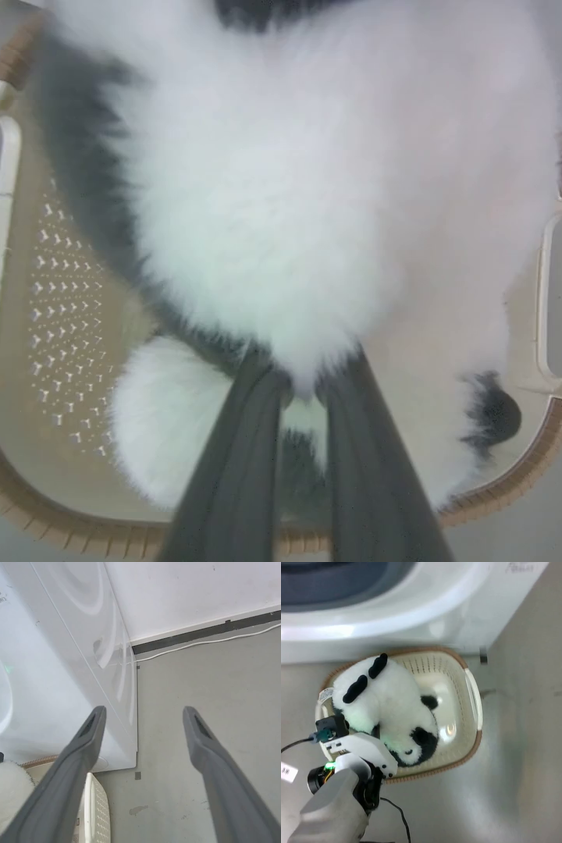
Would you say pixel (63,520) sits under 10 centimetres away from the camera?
no
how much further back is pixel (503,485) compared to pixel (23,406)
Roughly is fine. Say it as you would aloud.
three centimetres
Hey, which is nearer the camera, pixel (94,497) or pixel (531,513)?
pixel (94,497)
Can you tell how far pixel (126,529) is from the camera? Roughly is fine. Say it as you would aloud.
sixteen centimetres
